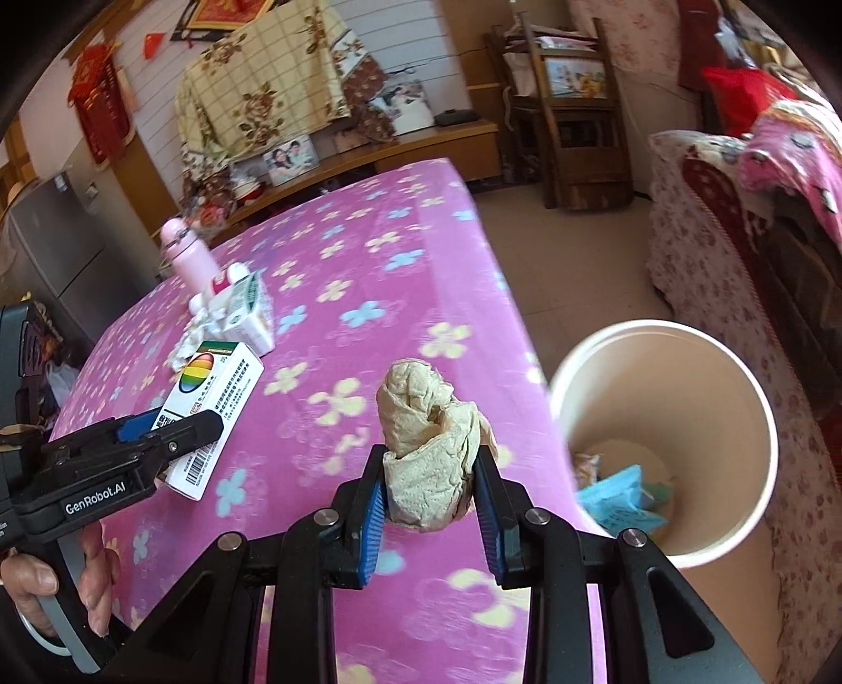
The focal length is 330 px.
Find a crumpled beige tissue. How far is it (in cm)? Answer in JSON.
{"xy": [429, 448], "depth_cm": 9.9}
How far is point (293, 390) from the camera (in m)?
0.26
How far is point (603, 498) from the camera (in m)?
0.35
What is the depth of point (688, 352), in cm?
28.7
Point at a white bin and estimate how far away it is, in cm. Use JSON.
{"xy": [679, 437], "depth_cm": 36.2}
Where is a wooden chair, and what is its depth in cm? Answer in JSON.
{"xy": [574, 121], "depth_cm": 98.3}
